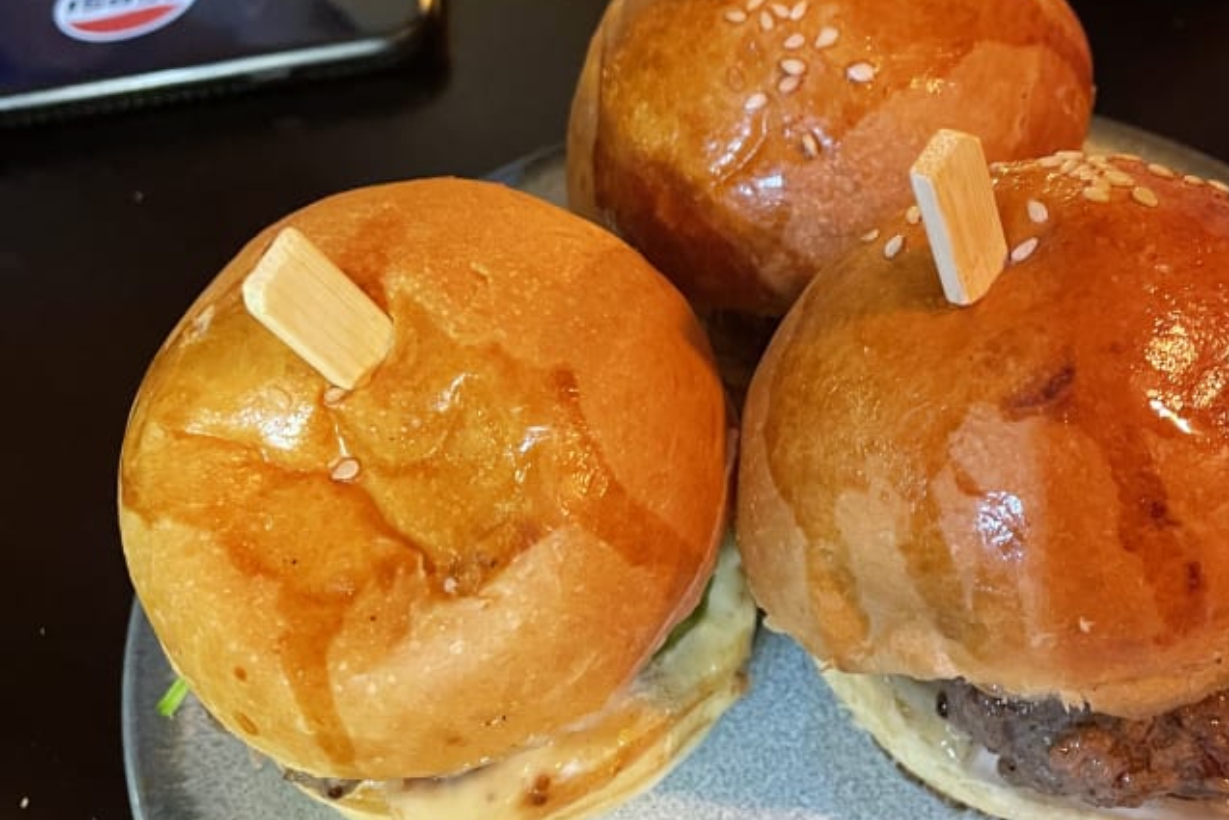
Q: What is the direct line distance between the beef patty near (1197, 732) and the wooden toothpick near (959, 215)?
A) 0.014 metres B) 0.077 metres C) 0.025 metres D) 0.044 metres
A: B
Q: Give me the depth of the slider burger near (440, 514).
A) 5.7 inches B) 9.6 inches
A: B
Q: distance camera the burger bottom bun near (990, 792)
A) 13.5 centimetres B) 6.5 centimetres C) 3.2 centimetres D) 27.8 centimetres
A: D
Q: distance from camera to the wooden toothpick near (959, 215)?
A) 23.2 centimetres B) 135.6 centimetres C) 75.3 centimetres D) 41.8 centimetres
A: A
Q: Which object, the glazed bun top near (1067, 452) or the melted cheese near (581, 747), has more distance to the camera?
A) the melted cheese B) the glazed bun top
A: A
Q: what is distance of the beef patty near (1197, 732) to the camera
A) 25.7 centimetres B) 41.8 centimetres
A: A
